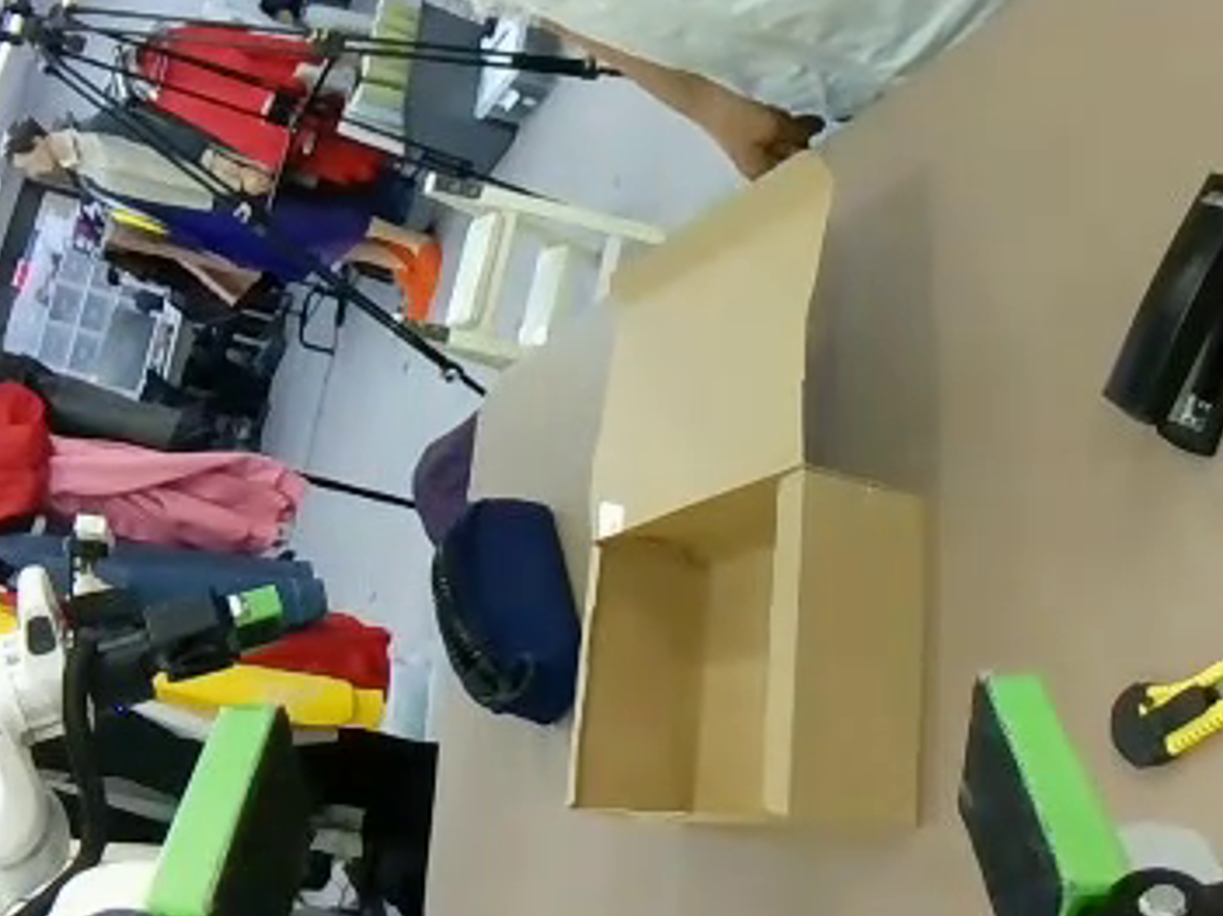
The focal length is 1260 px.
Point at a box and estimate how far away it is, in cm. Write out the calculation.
Position in the image: (691, 666)
Edge pixels: (742, 824), (778, 170)
Apparent size = sqrt((778 - 742)**2 + (824 - 170)**2) = 655 px
Physical size ~ 40.3 cm
Depth = focal length * physical size / apparent size = 1260 * 40.3 / 655 = 77.5 cm
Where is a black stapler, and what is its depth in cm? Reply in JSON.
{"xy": [1179, 370], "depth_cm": 49.3}
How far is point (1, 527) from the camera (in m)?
2.041
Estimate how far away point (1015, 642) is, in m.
0.588
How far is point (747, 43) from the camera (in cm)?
81.6
